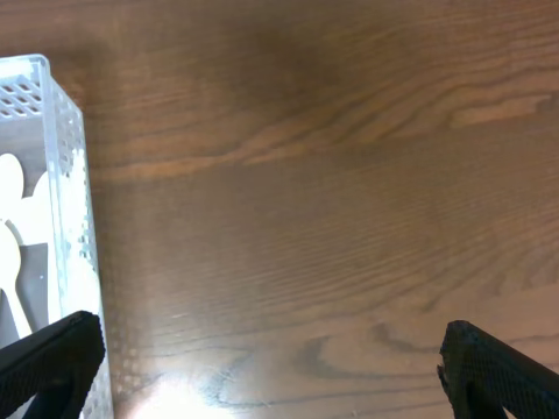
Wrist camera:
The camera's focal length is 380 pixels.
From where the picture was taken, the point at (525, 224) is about 397 mm away.
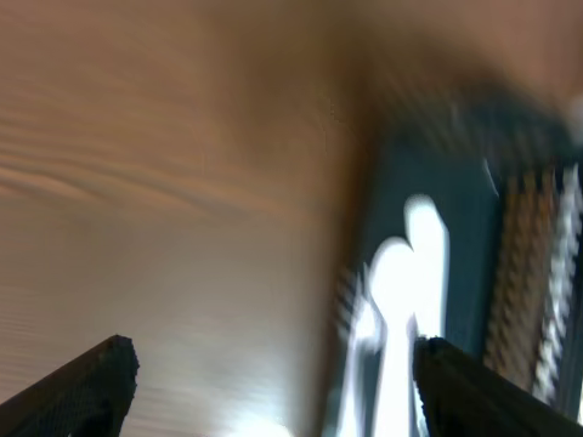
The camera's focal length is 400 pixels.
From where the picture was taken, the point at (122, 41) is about 276 mm away.
